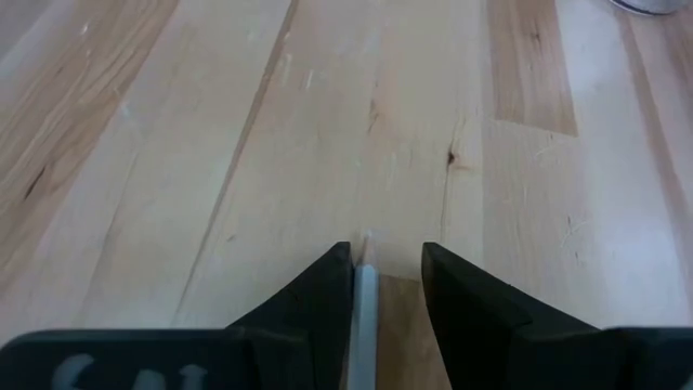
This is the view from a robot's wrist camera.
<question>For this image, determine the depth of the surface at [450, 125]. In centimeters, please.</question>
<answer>14.1 centimeters</answer>
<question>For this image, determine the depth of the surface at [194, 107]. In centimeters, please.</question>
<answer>13.0 centimeters</answer>
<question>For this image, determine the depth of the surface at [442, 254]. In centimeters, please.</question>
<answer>9.6 centimeters</answer>
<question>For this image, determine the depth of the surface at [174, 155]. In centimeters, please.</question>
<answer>12.2 centimeters</answer>
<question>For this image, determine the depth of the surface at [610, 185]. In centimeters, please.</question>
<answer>13.9 centimeters</answer>
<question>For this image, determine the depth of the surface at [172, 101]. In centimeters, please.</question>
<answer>13.0 centimeters</answer>
